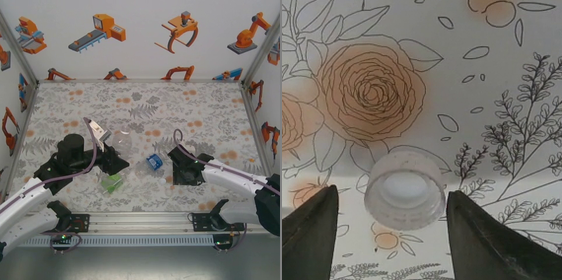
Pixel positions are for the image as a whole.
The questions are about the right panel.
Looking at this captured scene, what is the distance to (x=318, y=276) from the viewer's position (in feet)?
0.366

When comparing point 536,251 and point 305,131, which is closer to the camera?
point 536,251

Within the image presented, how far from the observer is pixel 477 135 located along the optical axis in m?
0.149

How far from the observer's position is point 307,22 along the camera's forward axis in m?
0.127

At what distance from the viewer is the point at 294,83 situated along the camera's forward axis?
137mm

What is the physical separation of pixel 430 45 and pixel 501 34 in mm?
24

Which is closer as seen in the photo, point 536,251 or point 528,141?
point 536,251

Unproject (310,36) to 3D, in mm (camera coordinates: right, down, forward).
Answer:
(-37, -35, 129)

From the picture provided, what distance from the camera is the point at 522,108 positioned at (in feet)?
0.472

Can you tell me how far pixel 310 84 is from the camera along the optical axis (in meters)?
0.137

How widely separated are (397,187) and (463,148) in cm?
3.0

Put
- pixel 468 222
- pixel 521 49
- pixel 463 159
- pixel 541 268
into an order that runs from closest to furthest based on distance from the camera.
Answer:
pixel 541 268, pixel 468 222, pixel 521 49, pixel 463 159

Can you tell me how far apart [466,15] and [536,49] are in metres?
0.027

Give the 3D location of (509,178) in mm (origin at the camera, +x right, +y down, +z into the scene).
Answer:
(35, 16, 159)

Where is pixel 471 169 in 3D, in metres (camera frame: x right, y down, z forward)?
(0.020, 0.012, 0.157)

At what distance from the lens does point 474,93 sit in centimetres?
14.1

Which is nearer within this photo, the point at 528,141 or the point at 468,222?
the point at 468,222

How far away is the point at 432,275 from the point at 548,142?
86mm

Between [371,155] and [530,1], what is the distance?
0.258ft

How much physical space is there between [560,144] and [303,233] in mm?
102

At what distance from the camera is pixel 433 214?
0.152 m

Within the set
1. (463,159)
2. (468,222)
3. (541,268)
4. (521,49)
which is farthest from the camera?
(463,159)

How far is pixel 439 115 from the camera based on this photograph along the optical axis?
0.145 meters
